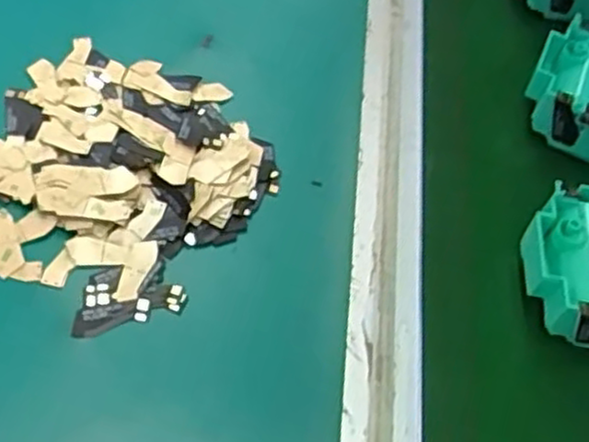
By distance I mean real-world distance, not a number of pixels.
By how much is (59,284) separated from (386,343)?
15.8 cm

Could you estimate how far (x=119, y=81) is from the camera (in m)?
0.412

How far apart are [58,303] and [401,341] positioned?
0.164 metres

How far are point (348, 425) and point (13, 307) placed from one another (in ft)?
0.537

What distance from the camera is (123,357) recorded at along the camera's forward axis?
0.333 m

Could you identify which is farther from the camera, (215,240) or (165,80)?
(165,80)

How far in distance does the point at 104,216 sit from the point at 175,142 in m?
0.059

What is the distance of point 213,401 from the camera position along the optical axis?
0.332 meters

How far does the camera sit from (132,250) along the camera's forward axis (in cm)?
35.7

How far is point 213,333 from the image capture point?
13.58 inches

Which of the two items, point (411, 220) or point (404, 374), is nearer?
point (404, 374)

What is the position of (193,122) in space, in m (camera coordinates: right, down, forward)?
(-0.056, -0.054, 0.402)

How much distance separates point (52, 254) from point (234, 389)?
109mm

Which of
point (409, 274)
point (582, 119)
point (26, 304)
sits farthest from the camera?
point (582, 119)

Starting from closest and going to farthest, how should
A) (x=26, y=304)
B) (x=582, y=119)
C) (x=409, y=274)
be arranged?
(x=26, y=304)
(x=409, y=274)
(x=582, y=119)

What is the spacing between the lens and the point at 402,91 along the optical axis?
44.6cm

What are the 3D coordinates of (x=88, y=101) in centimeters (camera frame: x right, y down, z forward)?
(-11.3, -6.6, 39.9)

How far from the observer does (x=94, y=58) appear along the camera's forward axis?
0.421 metres

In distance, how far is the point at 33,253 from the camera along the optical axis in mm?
349

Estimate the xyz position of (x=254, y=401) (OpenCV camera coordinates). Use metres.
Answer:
(-0.018, 0.082, 0.333)

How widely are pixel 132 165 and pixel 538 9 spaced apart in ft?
0.981

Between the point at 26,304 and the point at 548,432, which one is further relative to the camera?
the point at 548,432

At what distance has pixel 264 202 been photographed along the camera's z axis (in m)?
0.390
